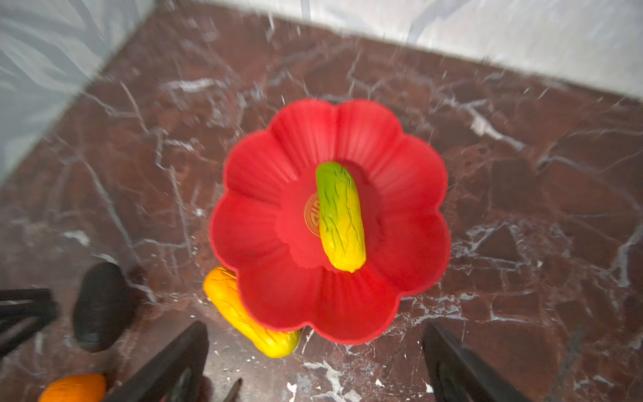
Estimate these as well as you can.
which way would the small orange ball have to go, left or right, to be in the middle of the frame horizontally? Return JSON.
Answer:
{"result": "right"}
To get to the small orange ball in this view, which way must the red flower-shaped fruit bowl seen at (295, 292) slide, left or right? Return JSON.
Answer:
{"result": "left"}
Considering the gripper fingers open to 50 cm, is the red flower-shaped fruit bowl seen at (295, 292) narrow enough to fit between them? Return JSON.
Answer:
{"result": true}
